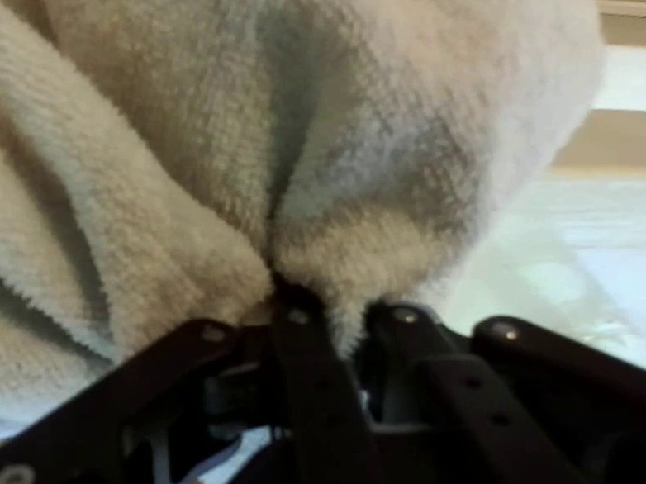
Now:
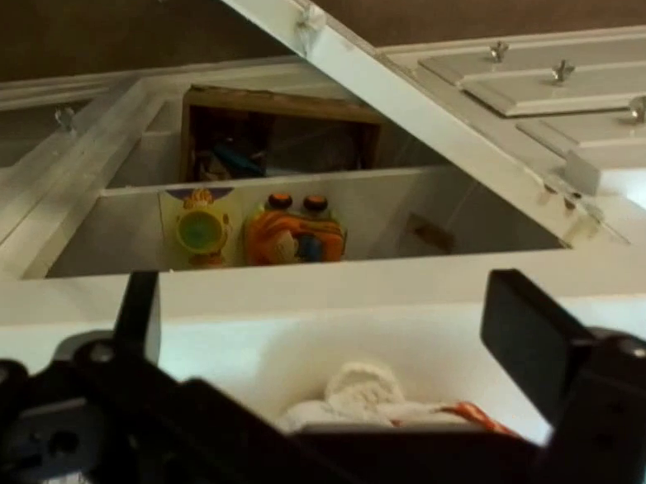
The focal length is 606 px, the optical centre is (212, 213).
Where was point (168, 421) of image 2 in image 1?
on the gripper
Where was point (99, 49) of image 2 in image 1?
out of view
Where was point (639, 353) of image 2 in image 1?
on the gripper
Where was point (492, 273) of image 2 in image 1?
on the gripper
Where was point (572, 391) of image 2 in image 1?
on the gripper
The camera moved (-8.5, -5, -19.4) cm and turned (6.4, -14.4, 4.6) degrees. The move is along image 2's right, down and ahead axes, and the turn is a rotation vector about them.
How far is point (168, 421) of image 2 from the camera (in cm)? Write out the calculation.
In image 1: it moves with the camera, so can't triangulate
Depth by eye ≈ 8.9 cm
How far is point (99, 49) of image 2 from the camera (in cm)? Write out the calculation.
In image 1: out of view, so can't triangulate
Depth by eye ≈ 141.3 cm
